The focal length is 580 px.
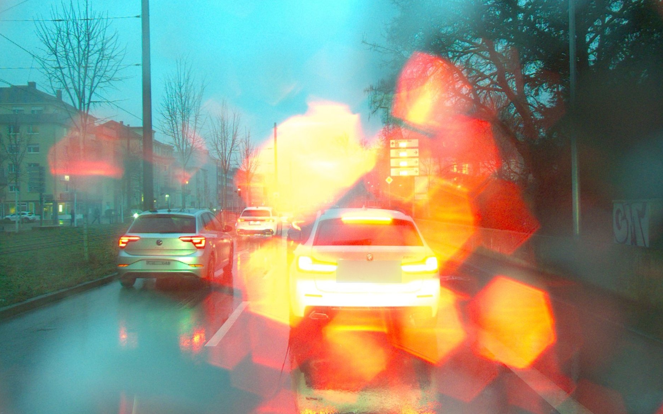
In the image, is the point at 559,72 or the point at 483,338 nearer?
the point at 483,338

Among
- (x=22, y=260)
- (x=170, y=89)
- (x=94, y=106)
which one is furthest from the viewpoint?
(x=170, y=89)

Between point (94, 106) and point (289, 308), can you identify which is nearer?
point (289, 308)

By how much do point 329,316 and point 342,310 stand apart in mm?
161

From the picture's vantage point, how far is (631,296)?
29.3 feet

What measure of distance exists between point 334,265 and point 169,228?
4986 millimetres

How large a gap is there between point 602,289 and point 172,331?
24.7ft

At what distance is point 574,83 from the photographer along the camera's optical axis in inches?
482

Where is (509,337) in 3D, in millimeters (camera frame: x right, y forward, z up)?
(1909, 6131, -1333)

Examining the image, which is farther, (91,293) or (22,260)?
(22,260)

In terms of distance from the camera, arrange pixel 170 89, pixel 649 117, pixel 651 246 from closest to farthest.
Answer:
pixel 649 117
pixel 651 246
pixel 170 89

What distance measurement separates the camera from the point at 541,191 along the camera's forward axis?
1665 centimetres

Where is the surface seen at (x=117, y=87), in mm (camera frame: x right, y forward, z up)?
(-5279, 14247, 2808)

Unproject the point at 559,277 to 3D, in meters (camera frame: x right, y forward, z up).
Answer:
(4.62, 11.61, -1.37)

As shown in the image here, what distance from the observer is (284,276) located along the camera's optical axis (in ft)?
20.5

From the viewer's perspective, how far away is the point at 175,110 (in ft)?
77.3

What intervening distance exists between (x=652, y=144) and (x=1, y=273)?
13.1 metres

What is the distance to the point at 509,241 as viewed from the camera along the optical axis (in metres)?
14.8

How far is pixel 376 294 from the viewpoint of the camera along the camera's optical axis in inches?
248

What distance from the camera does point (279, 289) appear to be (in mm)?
6240

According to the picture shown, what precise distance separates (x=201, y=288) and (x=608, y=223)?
941cm

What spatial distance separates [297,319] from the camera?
6225 mm

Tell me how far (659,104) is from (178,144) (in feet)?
64.2
